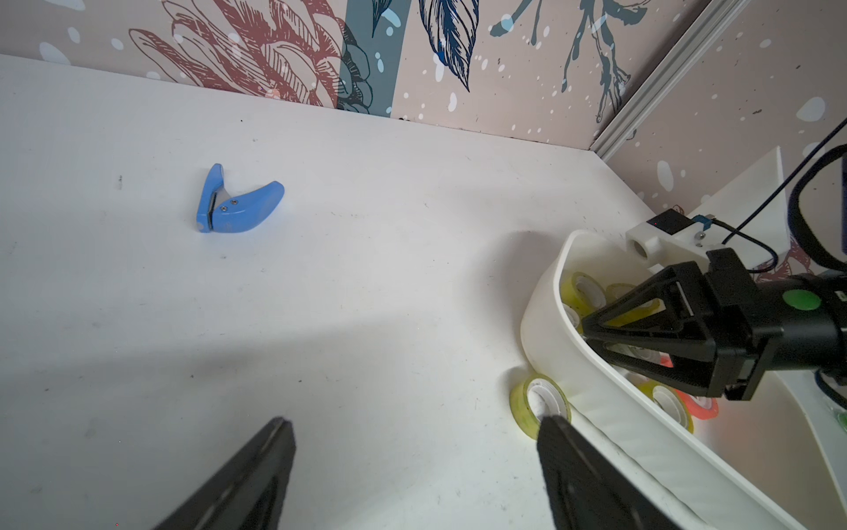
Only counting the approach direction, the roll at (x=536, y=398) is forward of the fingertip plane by 4.2 inches.
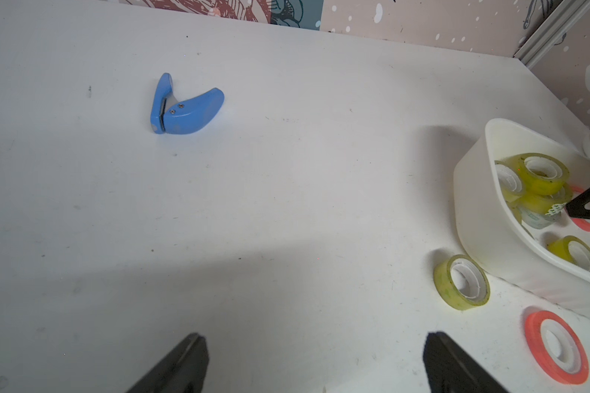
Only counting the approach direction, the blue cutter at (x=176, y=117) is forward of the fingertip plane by 6.2 inches.
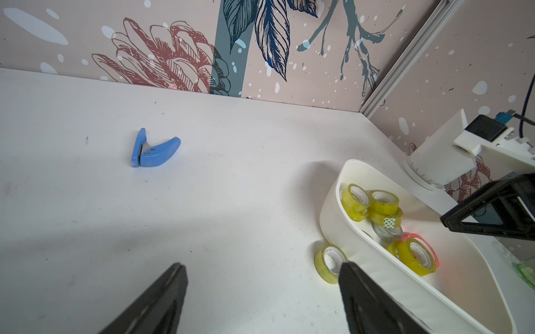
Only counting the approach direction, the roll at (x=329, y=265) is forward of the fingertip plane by 4.2 inches.
